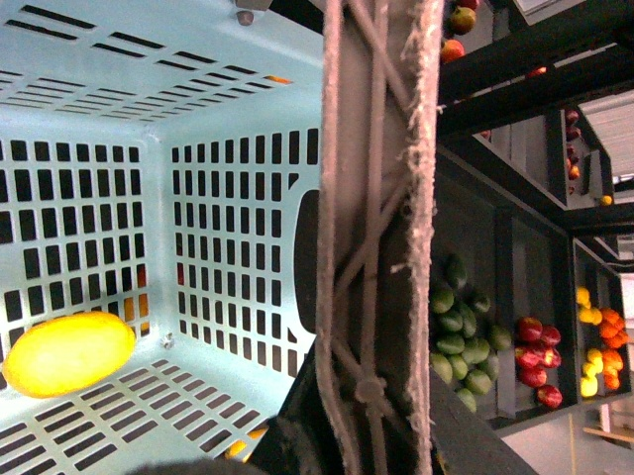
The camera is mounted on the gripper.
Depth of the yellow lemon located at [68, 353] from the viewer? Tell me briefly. I'd estimate 274 mm.
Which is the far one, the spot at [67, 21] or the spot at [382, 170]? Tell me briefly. the spot at [67, 21]
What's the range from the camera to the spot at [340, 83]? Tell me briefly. Estimated at 72 mm.
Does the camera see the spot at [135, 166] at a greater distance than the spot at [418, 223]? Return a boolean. true
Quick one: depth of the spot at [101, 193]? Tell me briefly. Approximately 322 mm.
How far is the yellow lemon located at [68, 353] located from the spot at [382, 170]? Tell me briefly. They're about 288 mm apart.
